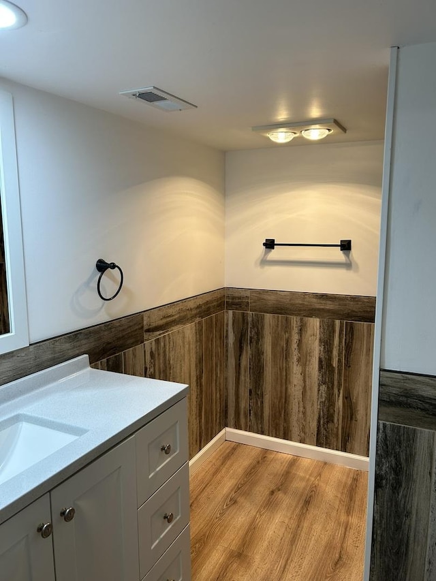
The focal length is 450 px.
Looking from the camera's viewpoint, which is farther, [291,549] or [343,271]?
[343,271]

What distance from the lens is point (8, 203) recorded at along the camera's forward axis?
65.8 inches

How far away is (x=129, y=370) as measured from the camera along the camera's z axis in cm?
234

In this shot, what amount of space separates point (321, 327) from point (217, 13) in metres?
2.25

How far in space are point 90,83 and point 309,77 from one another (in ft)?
2.67

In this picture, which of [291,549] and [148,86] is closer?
[148,86]

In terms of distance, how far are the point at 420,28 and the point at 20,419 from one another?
5.82 ft

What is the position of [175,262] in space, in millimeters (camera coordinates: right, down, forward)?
(-258, -169, 2709)

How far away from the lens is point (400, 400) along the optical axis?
1.55 metres

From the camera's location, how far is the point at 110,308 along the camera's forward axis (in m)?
2.20

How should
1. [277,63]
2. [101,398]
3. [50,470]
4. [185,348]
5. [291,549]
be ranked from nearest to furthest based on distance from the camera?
[50,470]
[277,63]
[101,398]
[291,549]
[185,348]

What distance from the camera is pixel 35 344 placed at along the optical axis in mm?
1793

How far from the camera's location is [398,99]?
1.44m

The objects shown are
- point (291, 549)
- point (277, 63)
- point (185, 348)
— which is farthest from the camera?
point (185, 348)

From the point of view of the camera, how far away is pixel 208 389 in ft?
10.4

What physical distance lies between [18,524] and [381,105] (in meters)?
2.07

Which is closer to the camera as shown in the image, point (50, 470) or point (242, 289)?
point (50, 470)

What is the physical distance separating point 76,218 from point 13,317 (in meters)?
0.52

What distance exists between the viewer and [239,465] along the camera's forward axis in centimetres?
312

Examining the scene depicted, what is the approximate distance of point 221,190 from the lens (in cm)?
320

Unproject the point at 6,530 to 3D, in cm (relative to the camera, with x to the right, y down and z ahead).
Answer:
(-52, 59, 109)

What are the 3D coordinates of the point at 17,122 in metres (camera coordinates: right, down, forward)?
(-0.76, -0.63, 1.68)

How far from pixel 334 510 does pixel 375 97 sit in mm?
2243
